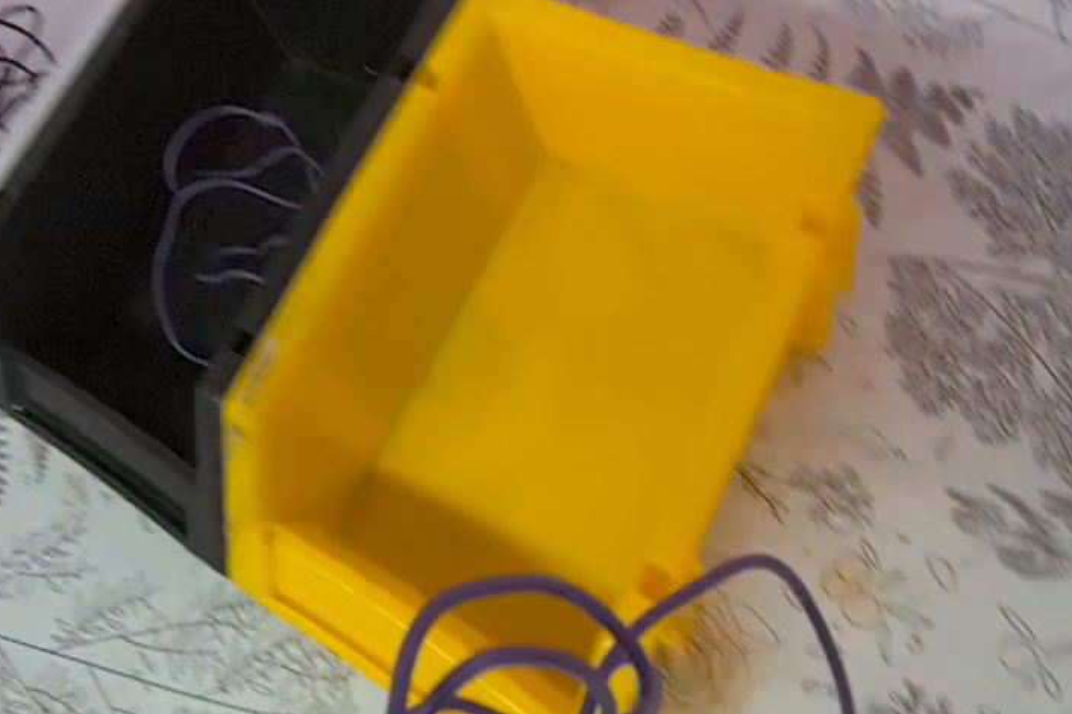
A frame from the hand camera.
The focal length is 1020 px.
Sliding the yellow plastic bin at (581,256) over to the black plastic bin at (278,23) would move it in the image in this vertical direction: up.
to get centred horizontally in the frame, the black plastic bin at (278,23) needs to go right.
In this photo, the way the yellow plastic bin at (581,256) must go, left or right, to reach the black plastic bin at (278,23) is left.
